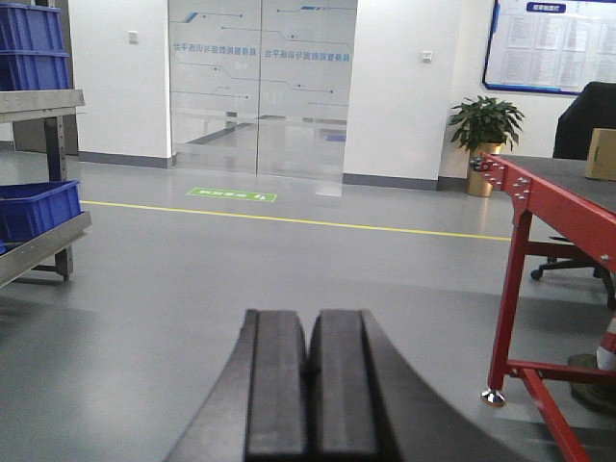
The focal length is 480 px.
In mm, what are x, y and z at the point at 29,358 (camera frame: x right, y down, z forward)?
(-975, 493, 1668)

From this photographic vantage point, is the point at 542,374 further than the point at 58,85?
No

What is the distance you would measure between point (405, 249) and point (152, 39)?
3.243m

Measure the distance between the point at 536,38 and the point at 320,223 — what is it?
283.6 cm

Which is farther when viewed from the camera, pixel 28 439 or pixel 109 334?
pixel 109 334

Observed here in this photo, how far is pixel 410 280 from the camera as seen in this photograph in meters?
2.493

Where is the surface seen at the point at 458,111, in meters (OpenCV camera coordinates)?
(1.420, -1.011, 4.568)

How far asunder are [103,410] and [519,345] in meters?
1.551

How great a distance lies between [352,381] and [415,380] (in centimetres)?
1.2

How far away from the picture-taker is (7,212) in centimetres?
175.6

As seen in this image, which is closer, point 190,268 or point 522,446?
point 522,446

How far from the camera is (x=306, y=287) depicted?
2343 mm

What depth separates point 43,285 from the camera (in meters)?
2.215

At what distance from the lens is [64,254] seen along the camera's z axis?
2.255m

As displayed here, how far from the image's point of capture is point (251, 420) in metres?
0.079

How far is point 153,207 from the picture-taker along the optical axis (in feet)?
11.558

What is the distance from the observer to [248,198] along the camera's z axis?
3.892m

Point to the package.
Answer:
[603,155]
